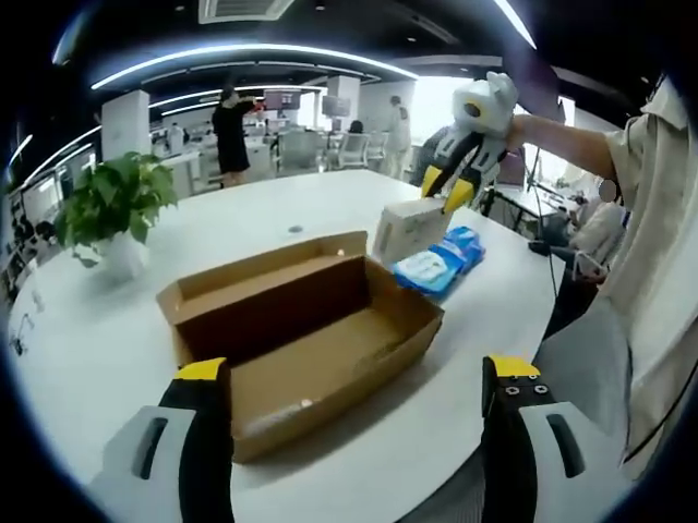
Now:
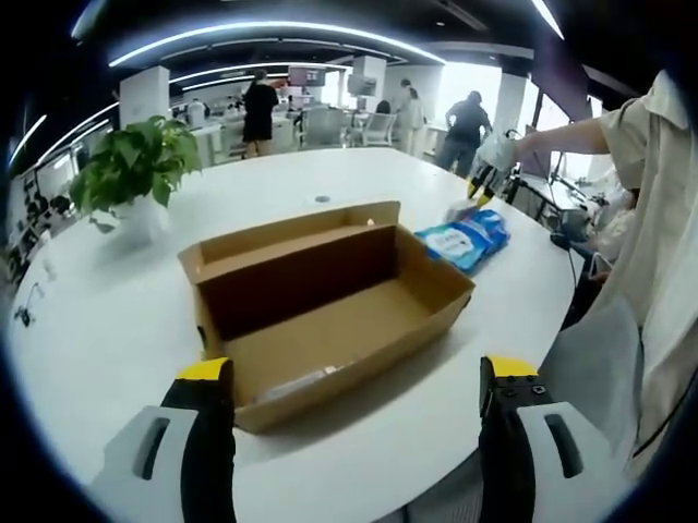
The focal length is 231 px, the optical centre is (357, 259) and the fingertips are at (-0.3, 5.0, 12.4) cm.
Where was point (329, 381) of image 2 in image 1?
[306, 415]
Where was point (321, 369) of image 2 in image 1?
[298, 402]
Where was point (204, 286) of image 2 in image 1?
[182, 326]
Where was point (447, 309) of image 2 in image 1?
[419, 336]
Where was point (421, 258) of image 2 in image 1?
[391, 287]
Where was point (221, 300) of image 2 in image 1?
[200, 339]
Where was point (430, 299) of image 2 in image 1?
[403, 325]
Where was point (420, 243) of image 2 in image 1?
[389, 272]
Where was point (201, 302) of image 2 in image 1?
[180, 342]
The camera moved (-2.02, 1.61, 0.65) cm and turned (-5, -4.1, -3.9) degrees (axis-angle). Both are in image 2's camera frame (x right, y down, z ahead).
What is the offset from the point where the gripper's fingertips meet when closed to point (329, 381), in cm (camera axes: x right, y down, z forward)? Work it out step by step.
Same point in image 1: (306, 415)
Lens distortion: too large to triangulate
Depth ≈ 16.8 cm
Right of the camera ≈ -2.2 cm
Down from the camera ≈ 9.9 cm
From the fingertips = (right, down, depth) - fingertips = (-2.2, 9.9, 16.8) - (-0.3, 5.0, 12.4) = (-1.9, 4.9, 4.4) cm
If I closed now, would that point be between the fingertips? no
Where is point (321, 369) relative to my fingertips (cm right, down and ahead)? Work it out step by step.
Same point in image 1: (298, 402)
Lens distortion: too large to triangulate
Depth ≈ 24.2 cm
Right of the camera ≈ -4.1 cm
Down from the camera ≈ 12.6 cm
From the fingertips = (right, down, depth) - fingertips = (-4.1, 12.6, 24.2) - (-0.3, 5.0, 12.4) = (-3.8, 7.6, 11.8) cm
If I closed now, would that point be between the fingertips? no
